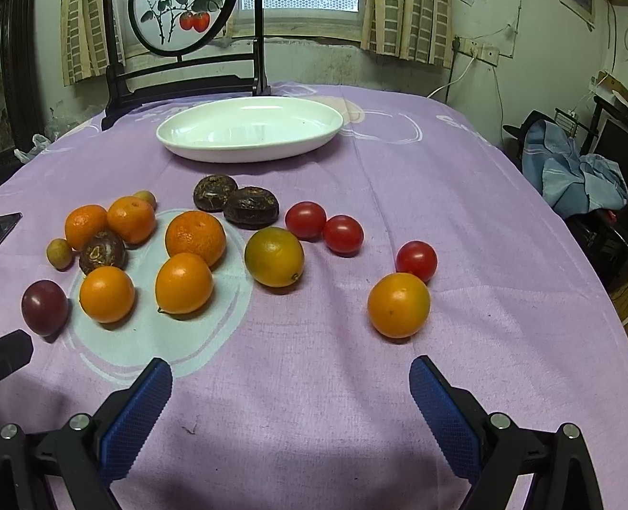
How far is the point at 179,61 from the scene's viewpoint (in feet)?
1.538

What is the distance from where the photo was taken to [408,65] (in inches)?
38.17

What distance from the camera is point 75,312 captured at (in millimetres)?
160

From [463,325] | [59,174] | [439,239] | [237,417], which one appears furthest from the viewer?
[59,174]

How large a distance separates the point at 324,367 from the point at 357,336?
0.099 feet

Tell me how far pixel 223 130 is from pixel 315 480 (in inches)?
17.22

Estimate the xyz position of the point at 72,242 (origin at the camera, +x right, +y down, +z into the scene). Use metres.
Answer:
(-0.203, -0.015, 0.187)

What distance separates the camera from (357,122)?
0.438m

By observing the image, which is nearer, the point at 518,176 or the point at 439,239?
the point at 439,239

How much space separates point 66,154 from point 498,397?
2.179ft

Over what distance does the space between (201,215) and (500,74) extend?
4.562 ft

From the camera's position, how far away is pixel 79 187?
0.287 m

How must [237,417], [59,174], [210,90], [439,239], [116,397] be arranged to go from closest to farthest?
[116,397] < [237,417] < [439,239] < [59,174] < [210,90]

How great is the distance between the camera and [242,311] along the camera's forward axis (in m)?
0.179

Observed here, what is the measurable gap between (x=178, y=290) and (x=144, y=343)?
4.1 centimetres

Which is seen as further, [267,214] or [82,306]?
[267,214]

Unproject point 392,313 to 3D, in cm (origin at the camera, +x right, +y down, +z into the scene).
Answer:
(4.3, 3.1, 15.6)

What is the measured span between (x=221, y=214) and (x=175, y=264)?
99 mm

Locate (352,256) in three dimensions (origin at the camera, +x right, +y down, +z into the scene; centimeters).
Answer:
(2.9, 0.1, 22.2)

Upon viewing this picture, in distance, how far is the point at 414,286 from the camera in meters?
0.159

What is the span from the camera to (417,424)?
0.128 metres

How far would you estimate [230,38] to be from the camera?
2.999ft

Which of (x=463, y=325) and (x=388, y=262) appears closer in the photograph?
(x=463, y=325)
